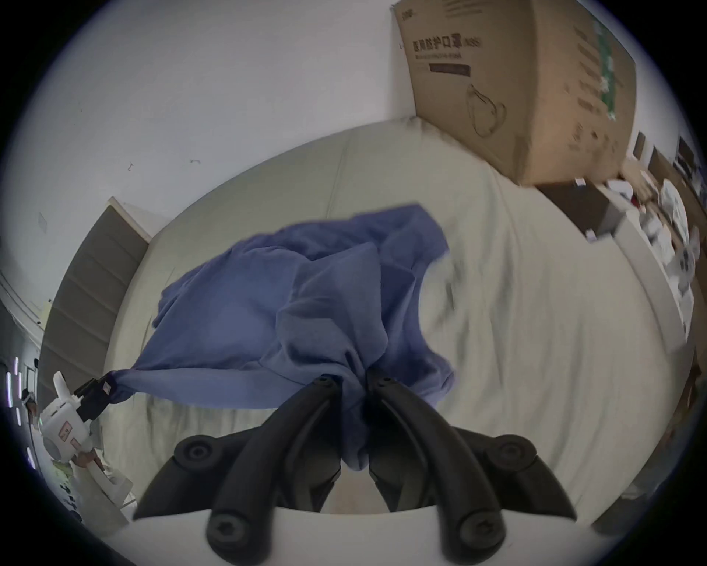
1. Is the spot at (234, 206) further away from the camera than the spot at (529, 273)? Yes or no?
yes
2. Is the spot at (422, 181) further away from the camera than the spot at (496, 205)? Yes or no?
yes
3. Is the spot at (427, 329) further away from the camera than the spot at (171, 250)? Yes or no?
no
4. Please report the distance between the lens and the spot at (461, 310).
209 mm
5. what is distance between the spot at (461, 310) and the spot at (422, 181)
266 mm
